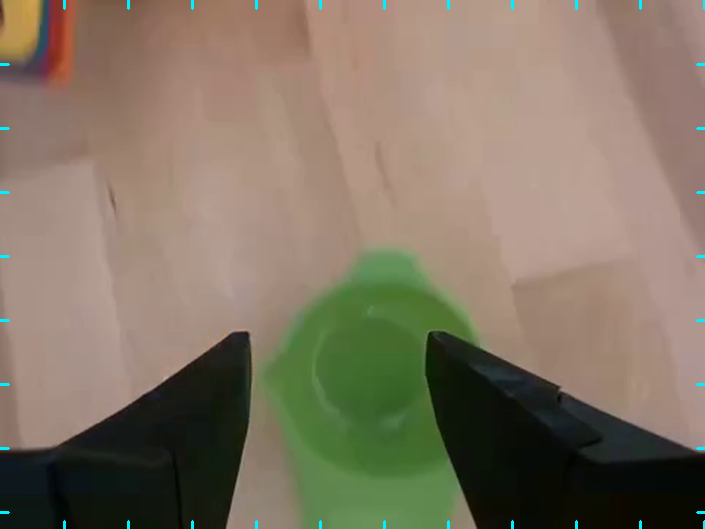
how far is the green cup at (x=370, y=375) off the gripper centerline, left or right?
0.4 inches right
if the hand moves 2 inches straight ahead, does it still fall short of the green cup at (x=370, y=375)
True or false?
false
